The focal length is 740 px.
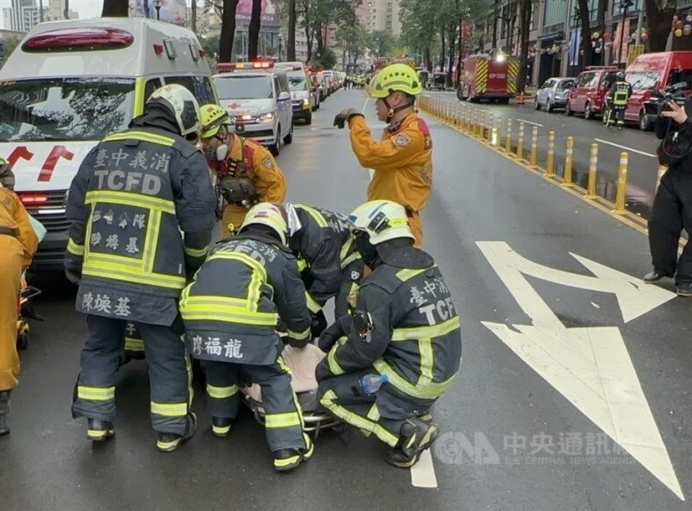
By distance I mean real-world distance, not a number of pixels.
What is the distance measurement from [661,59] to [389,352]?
83.0ft

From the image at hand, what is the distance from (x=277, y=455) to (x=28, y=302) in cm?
279

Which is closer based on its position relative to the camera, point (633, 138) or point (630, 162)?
point (630, 162)

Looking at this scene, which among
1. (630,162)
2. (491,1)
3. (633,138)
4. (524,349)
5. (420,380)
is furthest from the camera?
(491,1)

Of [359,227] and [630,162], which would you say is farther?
[630,162]

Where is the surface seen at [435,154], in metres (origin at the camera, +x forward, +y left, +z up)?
(18.12, -2.17, 2.46)

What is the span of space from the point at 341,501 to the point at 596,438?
5.13 feet

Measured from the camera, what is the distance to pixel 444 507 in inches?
139

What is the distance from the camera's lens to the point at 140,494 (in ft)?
11.8

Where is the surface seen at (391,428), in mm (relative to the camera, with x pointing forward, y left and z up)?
(3857, -237, -895)

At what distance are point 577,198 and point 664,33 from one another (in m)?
20.5

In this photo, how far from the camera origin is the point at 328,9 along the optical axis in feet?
228

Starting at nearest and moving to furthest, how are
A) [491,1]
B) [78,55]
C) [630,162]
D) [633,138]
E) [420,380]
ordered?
[420,380]
[78,55]
[630,162]
[633,138]
[491,1]

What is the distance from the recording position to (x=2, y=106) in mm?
7523

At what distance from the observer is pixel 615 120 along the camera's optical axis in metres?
26.7

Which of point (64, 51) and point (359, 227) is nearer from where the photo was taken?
point (359, 227)

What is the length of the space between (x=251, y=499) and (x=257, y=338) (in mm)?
771

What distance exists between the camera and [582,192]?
12430 mm

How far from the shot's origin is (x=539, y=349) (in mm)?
5508

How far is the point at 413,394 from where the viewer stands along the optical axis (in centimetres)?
383

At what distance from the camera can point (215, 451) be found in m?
4.03

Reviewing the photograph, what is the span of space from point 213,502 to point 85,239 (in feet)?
4.95

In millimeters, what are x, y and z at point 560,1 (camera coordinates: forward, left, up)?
(60250, -17367, 20603)
